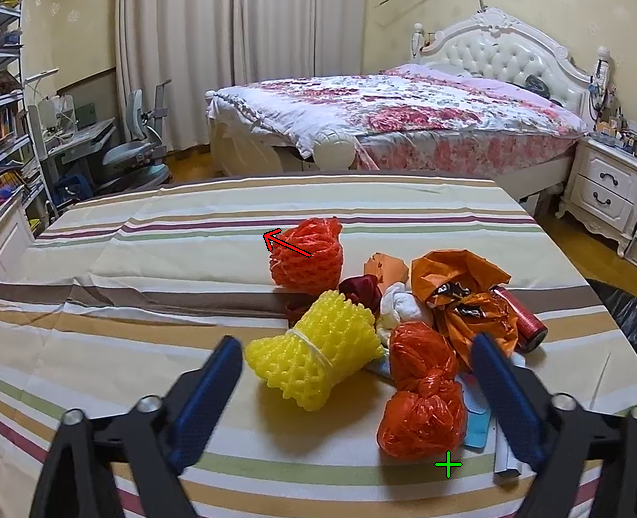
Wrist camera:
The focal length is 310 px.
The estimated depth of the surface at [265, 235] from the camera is 0.325 meters.
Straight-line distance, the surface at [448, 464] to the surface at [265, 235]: 0.268 meters.
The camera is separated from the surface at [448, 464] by 0.131 meters.
